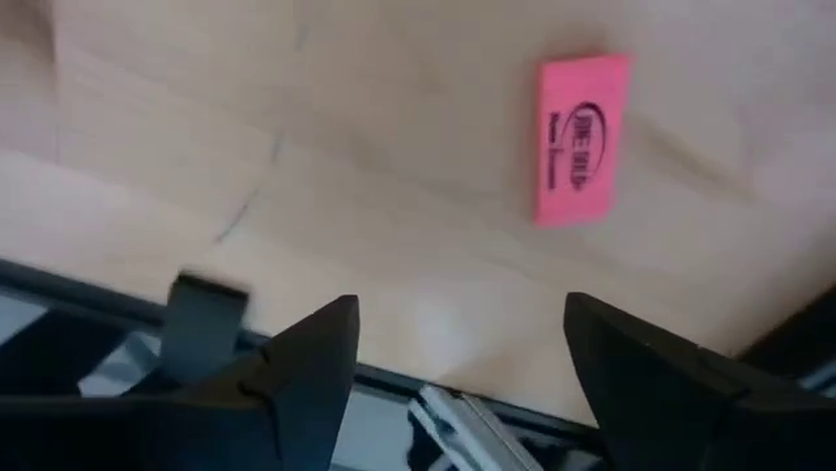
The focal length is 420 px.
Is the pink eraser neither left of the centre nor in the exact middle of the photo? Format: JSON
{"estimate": "yes"}
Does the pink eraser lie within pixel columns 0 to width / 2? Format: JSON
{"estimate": "no"}
